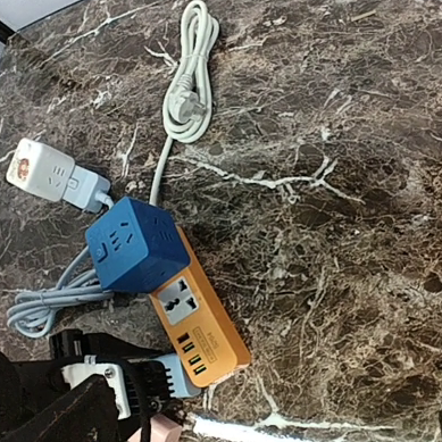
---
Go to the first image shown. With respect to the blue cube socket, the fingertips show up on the right side of the frame.
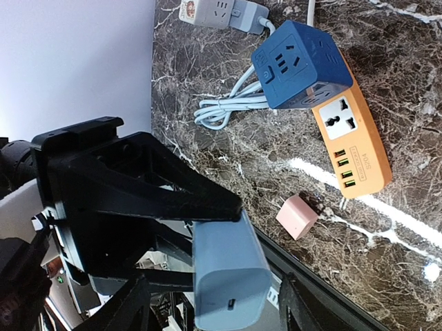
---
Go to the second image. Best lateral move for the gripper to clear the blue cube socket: left.
